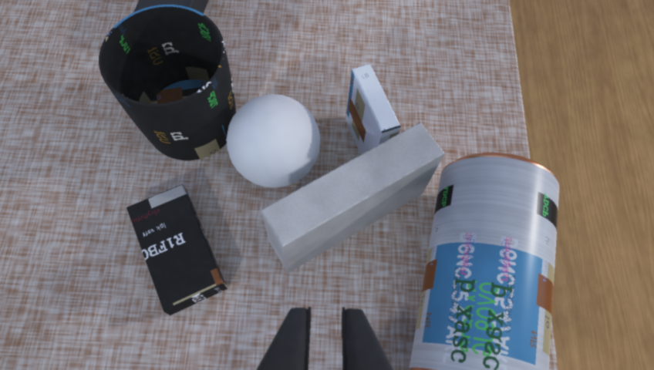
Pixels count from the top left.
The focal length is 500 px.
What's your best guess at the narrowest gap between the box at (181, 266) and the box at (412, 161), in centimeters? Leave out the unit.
3.4
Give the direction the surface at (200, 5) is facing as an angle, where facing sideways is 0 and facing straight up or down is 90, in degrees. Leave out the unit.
0
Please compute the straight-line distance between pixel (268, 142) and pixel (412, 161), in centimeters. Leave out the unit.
8.0
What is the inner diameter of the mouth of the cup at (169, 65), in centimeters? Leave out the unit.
6.5
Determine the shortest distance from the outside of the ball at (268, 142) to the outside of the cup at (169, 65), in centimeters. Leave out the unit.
0.6
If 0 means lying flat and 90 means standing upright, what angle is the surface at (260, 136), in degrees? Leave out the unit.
24
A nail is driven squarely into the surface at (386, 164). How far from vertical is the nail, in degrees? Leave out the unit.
0
